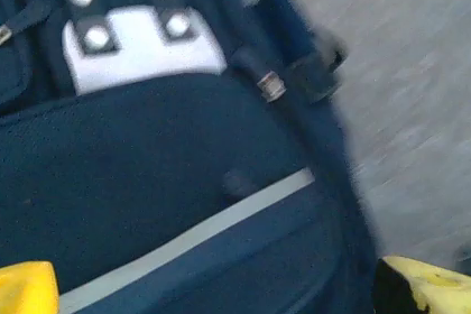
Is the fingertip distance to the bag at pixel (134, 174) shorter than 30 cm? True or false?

true

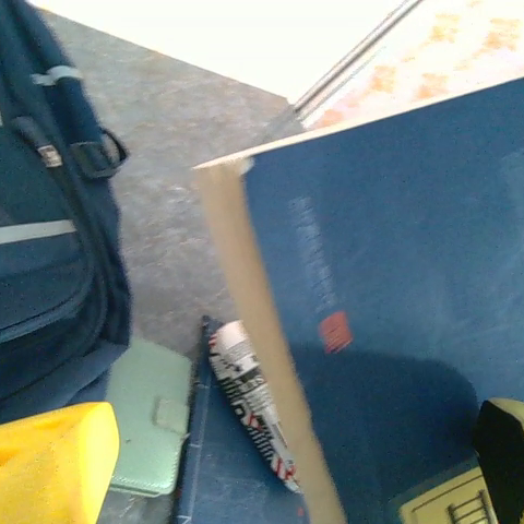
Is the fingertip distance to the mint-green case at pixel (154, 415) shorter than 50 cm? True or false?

true

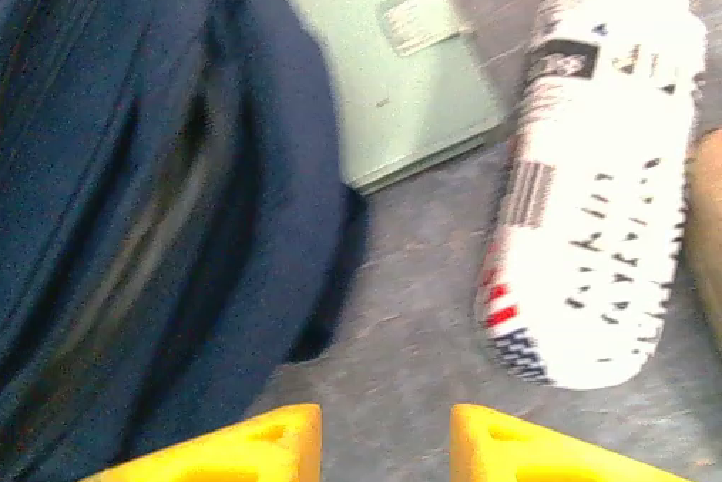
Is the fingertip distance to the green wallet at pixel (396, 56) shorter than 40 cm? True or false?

true

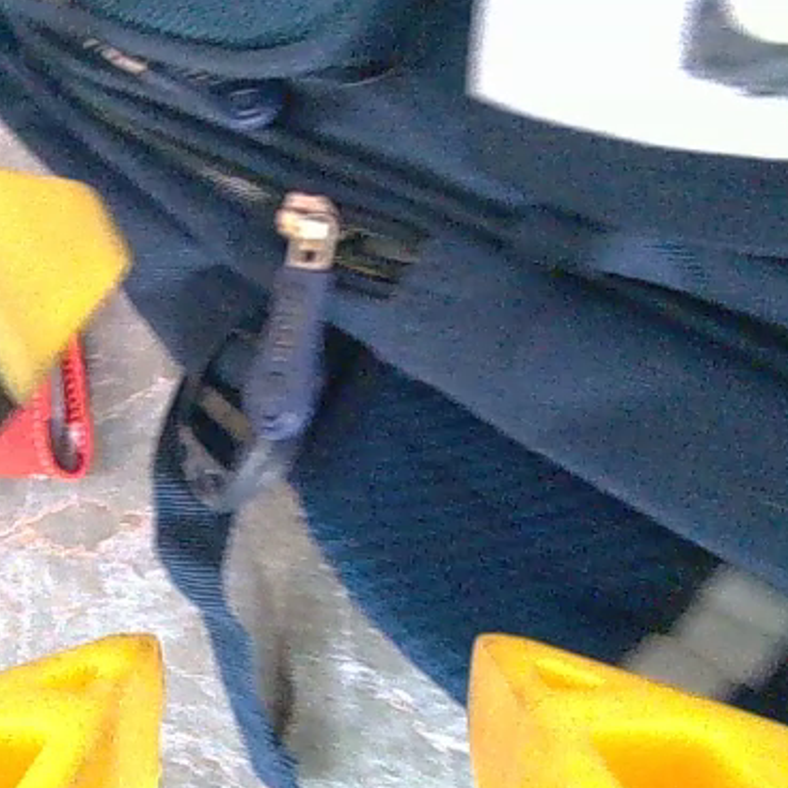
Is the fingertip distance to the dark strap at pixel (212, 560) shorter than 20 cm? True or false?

true

